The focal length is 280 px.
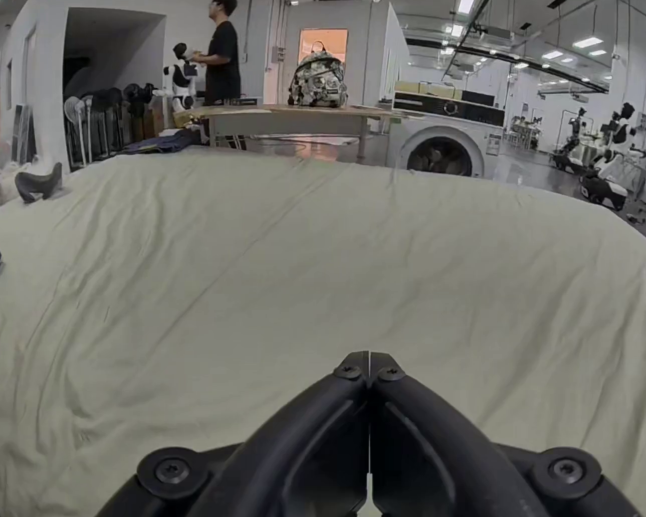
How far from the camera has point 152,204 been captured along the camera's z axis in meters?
0.552

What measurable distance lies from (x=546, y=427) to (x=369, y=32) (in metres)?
6.796

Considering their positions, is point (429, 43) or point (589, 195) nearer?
point (589, 195)

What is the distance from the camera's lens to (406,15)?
5.493 metres

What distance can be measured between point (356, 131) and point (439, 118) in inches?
16.58

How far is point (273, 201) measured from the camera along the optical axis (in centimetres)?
58.9

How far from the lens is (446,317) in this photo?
309 mm

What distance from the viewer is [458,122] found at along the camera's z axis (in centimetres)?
116.9

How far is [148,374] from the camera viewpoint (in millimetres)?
241

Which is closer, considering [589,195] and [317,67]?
[317,67]

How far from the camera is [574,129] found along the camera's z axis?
4.002 meters

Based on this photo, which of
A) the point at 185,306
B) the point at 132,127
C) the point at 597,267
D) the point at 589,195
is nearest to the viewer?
the point at 185,306

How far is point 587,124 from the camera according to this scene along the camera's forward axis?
3.796 meters

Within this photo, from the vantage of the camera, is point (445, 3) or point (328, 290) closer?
point (328, 290)

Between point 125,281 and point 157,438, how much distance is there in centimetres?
23.9

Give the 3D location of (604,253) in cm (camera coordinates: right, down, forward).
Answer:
(59.4, 0.8, 40.2)

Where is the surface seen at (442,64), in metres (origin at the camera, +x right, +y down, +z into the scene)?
(3.027, -5.154, 5.896)

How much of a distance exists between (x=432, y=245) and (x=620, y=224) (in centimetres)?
77.3

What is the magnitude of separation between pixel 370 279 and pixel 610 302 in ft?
1.286

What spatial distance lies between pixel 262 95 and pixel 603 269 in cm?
641.1

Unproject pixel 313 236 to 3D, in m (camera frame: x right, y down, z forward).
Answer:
(-0.015, -0.035, 0.467)

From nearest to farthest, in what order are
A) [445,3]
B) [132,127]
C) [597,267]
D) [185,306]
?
[185,306], [597,267], [132,127], [445,3]

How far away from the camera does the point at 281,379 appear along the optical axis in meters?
0.251
